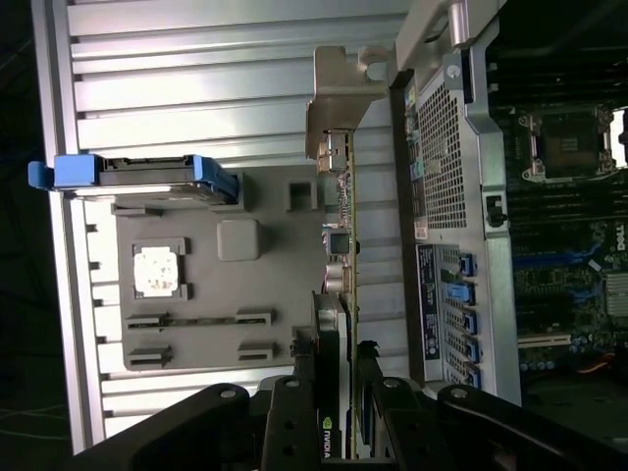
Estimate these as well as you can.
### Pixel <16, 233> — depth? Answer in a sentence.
The depth is 126.2 cm.

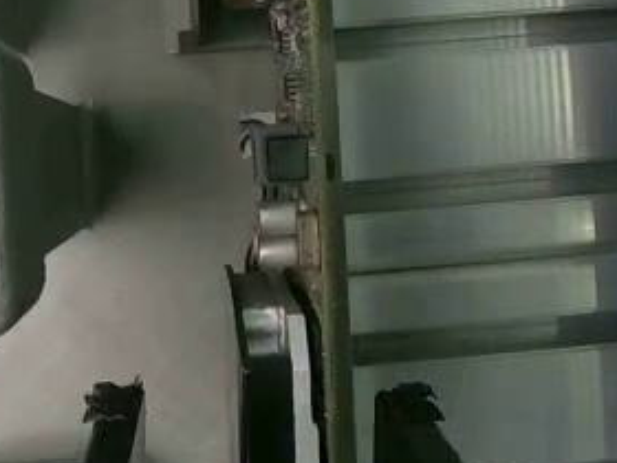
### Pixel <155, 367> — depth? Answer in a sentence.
The depth is 22.0 cm.

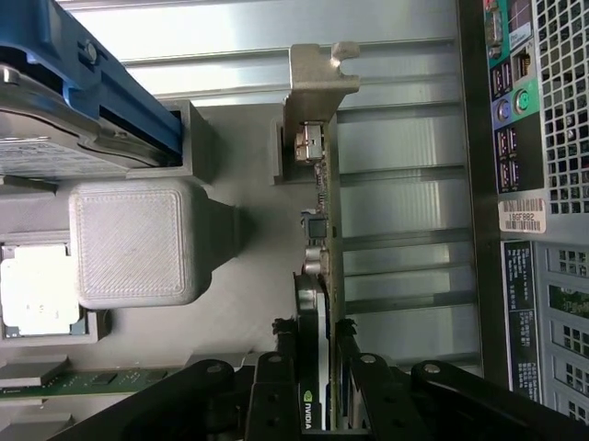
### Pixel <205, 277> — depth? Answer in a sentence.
The depth is 8.6 cm.

